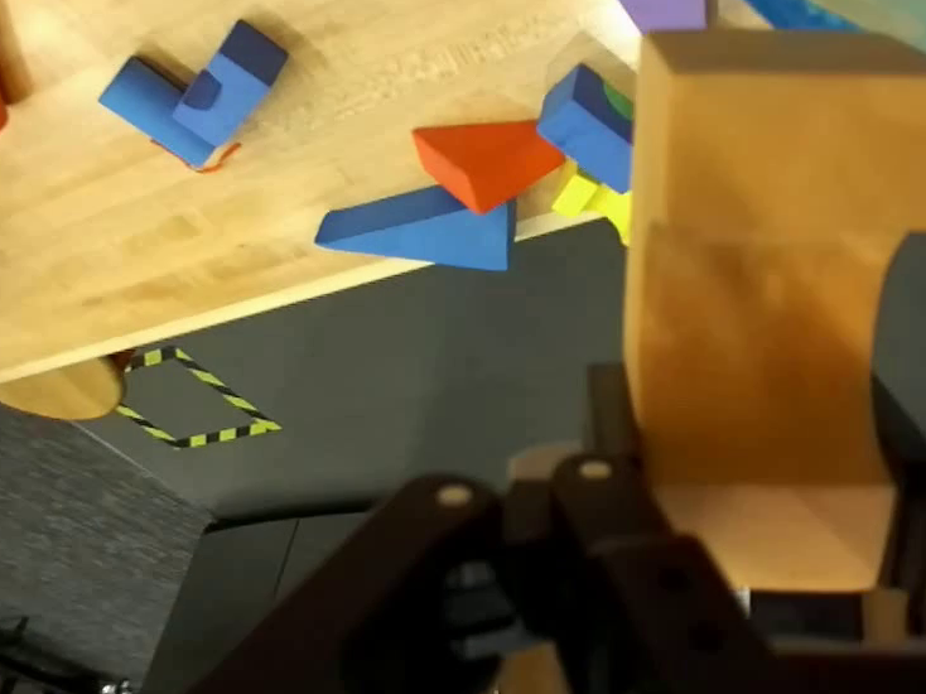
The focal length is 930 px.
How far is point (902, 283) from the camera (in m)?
1.97
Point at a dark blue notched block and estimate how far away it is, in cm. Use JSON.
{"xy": [227, 91], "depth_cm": 58.6}
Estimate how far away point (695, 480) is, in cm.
13.6
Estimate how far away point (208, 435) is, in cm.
277.8
